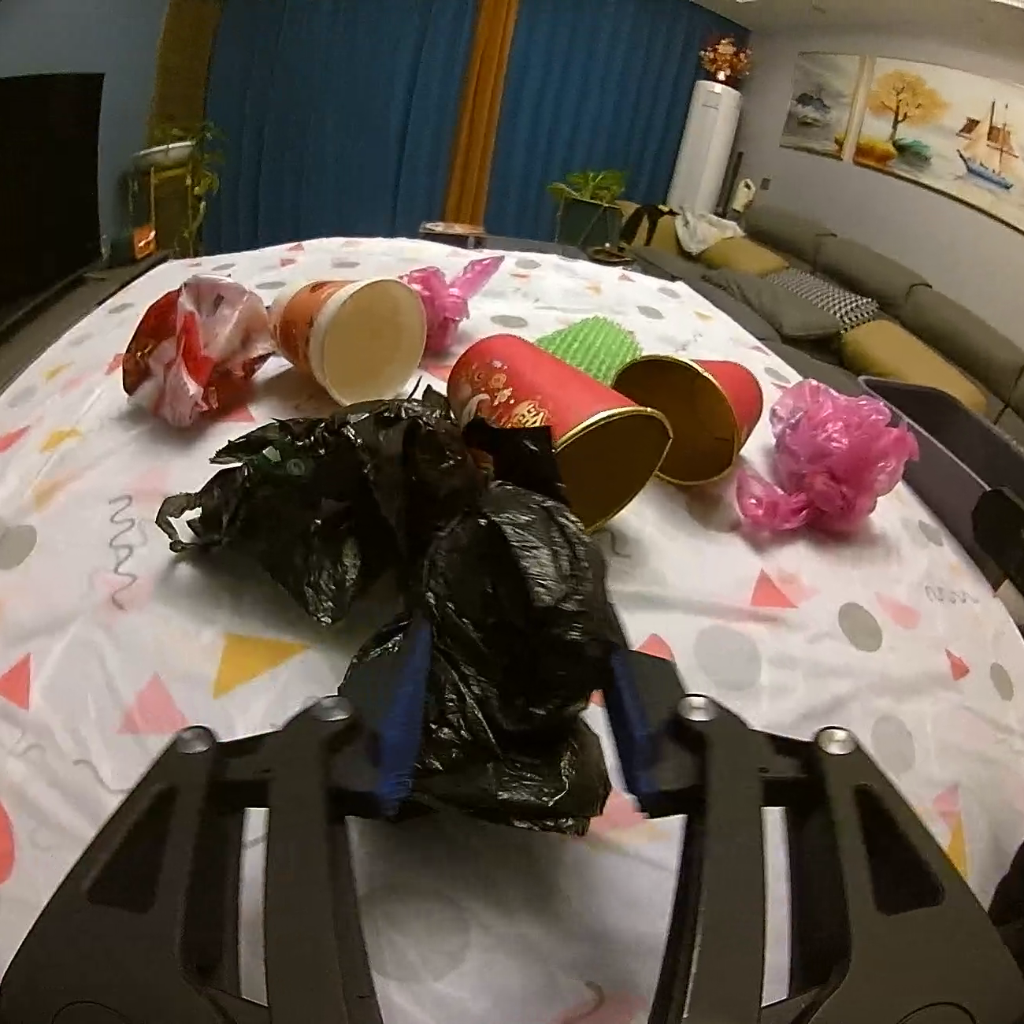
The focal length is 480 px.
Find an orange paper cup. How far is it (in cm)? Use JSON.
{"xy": [610, 442], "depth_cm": 19.7}
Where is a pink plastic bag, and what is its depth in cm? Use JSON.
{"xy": [838, 450], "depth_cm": 22.9}
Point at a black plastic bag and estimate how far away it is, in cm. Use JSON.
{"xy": [361, 492], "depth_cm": 14.8}
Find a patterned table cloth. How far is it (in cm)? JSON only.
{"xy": [777, 624], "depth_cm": 18.6}
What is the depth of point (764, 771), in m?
0.063
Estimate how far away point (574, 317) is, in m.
0.430
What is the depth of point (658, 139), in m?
2.601
